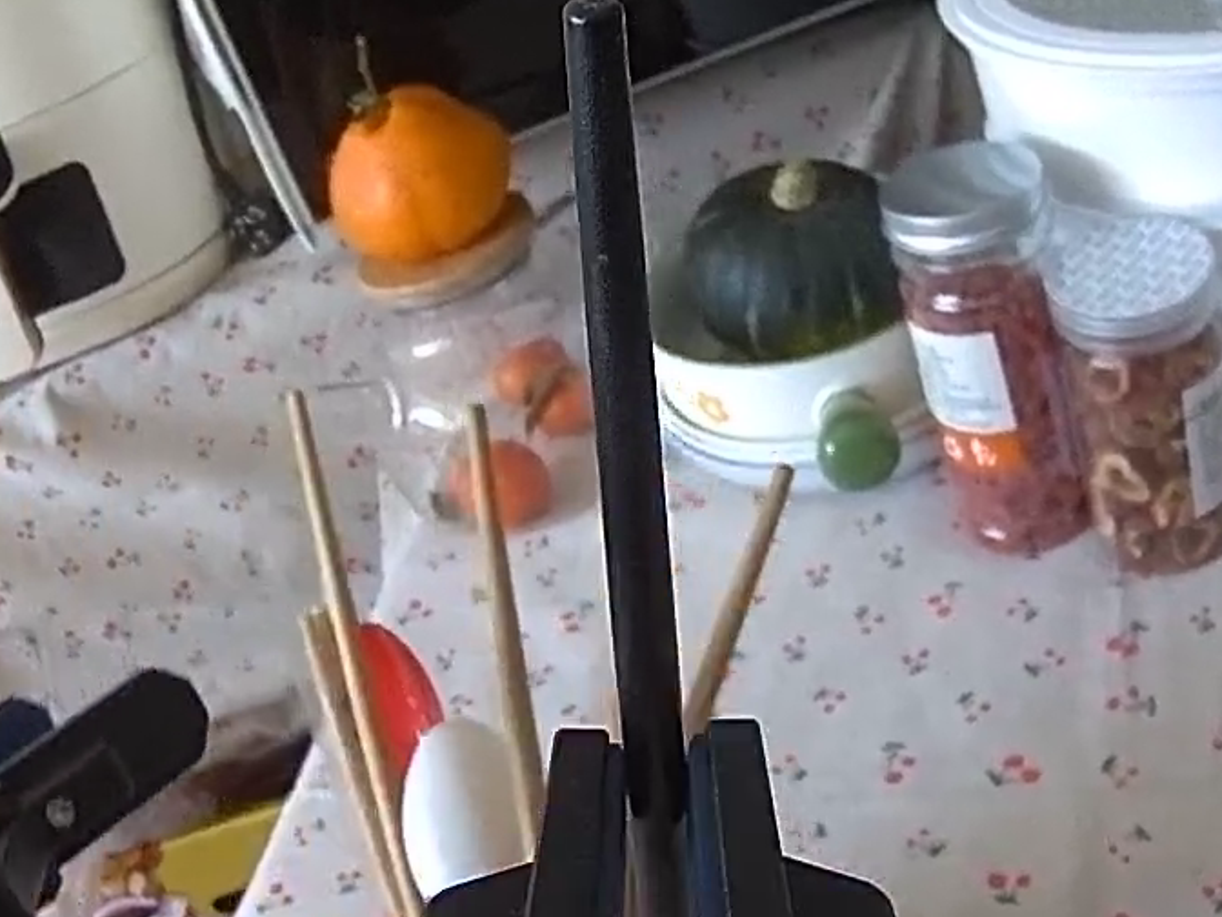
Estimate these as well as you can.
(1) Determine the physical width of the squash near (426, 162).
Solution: 0.076 meters
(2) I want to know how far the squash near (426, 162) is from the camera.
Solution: 0.556 meters
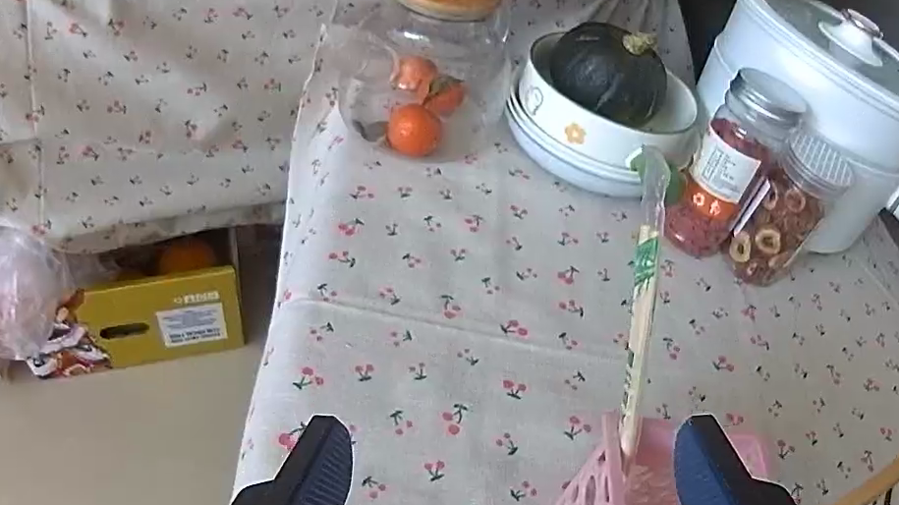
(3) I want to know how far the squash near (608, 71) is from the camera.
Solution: 0.449 meters
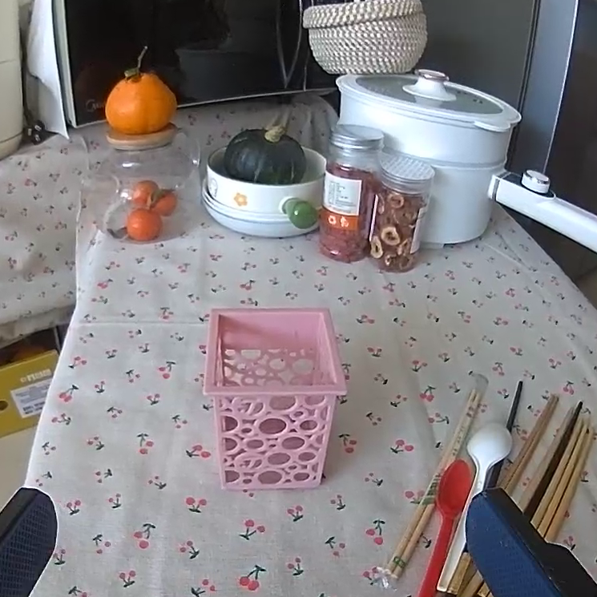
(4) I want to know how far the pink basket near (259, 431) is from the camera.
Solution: 0.290 meters
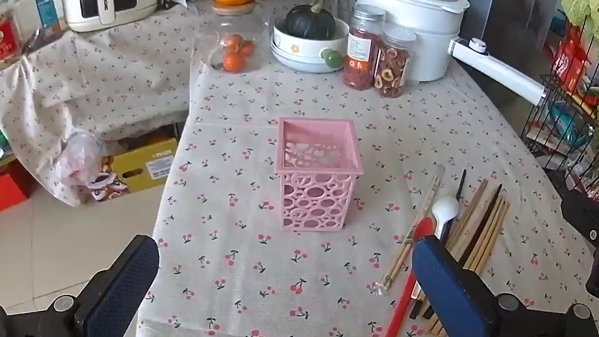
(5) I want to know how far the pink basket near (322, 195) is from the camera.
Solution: 0.287 meters
